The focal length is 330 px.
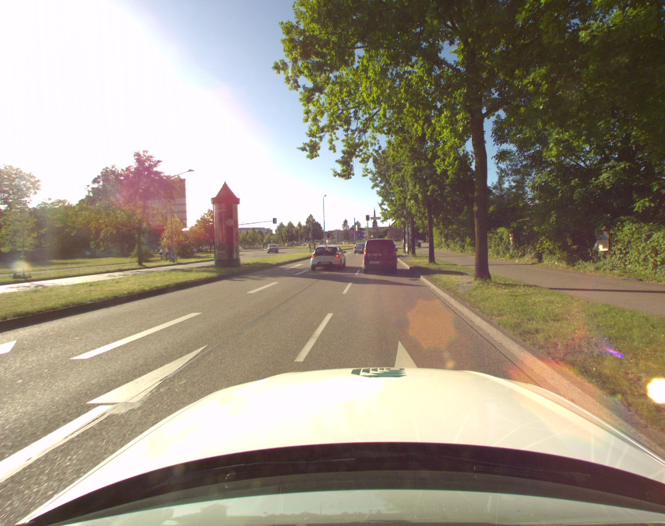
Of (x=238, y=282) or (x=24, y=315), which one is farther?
(x=238, y=282)

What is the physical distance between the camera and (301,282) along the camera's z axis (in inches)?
544

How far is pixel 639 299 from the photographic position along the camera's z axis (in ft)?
21.3

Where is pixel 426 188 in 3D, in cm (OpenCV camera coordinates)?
(533, -410, 1767)

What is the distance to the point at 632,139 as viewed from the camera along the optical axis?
222 inches

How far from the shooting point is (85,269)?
1258 inches

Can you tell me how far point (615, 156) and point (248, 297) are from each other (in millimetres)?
15310

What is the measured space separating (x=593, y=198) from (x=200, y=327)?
15844 millimetres

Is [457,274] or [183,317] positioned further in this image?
[457,274]

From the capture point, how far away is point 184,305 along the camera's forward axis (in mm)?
9258

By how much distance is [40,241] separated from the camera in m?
23.7

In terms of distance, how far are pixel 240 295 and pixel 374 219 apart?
4674 centimetres

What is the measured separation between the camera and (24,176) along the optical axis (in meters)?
76.4

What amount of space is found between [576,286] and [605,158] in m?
7.66

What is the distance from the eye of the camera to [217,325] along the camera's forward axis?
6755mm

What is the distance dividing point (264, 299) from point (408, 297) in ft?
13.4

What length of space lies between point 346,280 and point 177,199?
26733 mm

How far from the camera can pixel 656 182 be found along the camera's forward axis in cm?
882

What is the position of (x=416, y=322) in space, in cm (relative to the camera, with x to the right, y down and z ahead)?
(167, 115, 634)

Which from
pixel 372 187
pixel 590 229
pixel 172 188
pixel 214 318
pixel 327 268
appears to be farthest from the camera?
pixel 172 188

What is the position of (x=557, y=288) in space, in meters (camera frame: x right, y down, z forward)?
(6.47, 0.74, 8.70)

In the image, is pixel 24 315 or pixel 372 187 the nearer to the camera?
pixel 24 315

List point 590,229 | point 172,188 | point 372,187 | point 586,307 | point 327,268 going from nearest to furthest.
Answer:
point 586,307
point 590,229
point 327,268
point 372,187
point 172,188
